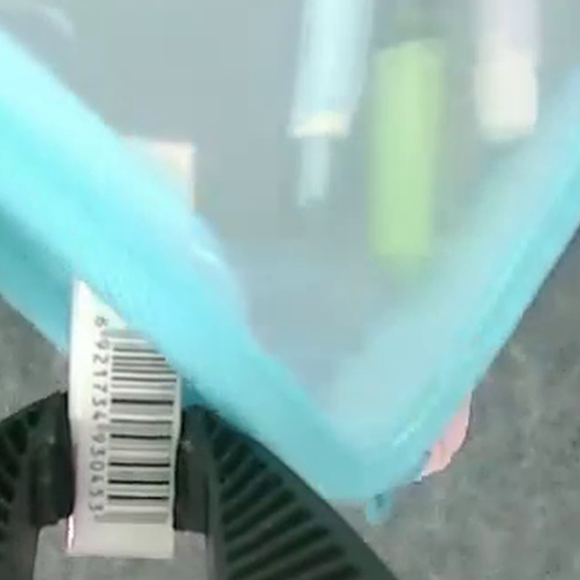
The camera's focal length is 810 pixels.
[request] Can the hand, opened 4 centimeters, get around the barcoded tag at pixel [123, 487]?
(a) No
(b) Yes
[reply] b
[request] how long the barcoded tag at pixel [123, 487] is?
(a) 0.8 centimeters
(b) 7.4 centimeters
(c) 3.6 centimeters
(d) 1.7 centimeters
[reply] c
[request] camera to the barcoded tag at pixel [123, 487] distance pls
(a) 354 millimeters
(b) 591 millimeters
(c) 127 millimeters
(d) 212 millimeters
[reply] c
